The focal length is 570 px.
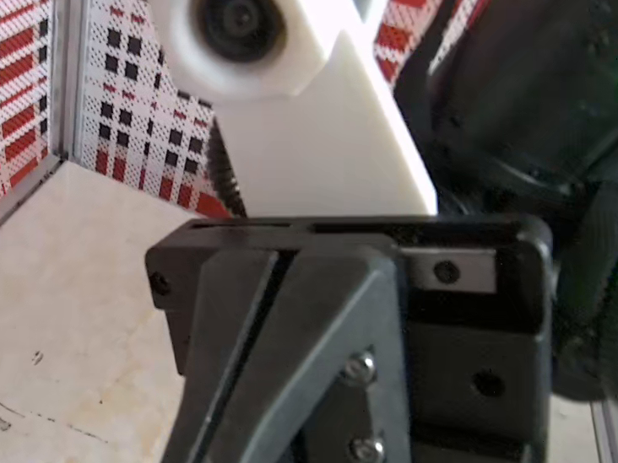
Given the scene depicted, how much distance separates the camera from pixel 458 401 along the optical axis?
15.5 centimetres

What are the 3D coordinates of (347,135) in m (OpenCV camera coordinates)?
(0.007, -0.021, 0.147)

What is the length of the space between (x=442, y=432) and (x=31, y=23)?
680 millimetres

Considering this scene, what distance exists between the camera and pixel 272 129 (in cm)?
14.9

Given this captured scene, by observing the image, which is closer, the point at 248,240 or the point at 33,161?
the point at 248,240

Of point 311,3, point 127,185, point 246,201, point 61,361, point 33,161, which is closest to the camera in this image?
point 311,3

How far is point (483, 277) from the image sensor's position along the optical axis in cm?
15.0

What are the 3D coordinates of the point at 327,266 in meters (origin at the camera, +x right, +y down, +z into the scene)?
(0.002, 0.008, 0.137)

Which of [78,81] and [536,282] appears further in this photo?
[78,81]

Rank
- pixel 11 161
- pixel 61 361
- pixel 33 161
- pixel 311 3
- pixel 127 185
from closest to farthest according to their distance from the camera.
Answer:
pixel 311 3, pixel 61 361, pixel 11 161, pixel 33 161, pixel 127 185

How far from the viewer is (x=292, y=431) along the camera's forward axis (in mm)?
116

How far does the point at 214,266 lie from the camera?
14.7cm

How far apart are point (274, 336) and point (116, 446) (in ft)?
1.433

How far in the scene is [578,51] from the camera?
7.56 inches

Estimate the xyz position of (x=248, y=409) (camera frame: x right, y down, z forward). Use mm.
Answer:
(-13, 33, 113)

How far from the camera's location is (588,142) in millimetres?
198

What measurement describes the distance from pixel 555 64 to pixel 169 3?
124mm

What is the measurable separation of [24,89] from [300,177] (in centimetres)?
65.5

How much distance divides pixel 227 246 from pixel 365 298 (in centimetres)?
4.2

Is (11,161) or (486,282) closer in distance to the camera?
(486,282)

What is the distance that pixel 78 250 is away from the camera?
646 millimetres

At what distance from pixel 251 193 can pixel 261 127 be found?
2.4cm

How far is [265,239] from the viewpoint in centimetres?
15.5
